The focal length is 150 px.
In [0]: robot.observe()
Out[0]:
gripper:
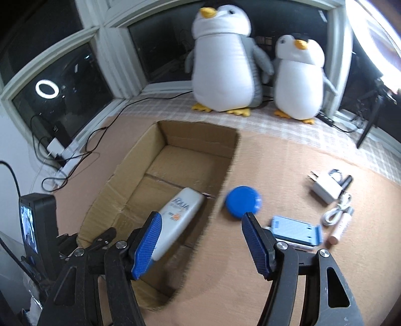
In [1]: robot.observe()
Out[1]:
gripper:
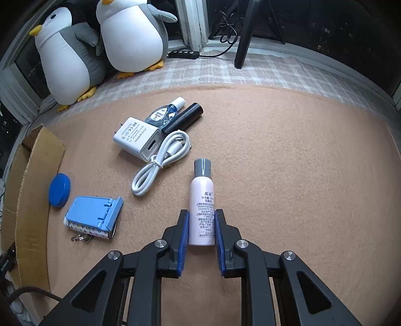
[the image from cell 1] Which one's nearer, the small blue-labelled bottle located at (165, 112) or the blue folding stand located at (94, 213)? the blue folding stand
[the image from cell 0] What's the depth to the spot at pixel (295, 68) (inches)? about 8.5 inches
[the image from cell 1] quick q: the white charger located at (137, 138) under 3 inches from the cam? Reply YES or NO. NO
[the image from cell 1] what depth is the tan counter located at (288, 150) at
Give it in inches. about 5.7 inches
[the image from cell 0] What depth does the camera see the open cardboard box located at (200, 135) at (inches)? about 10.4 inches
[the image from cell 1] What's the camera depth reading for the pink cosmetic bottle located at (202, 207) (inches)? about 4.3 inches
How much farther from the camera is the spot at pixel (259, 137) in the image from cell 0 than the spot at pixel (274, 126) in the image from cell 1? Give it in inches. 5.3 inches
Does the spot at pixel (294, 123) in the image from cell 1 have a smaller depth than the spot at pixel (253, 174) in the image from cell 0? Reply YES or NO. YES
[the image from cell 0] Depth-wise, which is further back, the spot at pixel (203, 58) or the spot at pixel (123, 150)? the spot at pixel (123, 150)
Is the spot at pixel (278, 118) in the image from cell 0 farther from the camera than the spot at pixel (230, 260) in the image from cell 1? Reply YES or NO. YES
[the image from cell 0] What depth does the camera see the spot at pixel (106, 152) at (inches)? about 14.3 inches
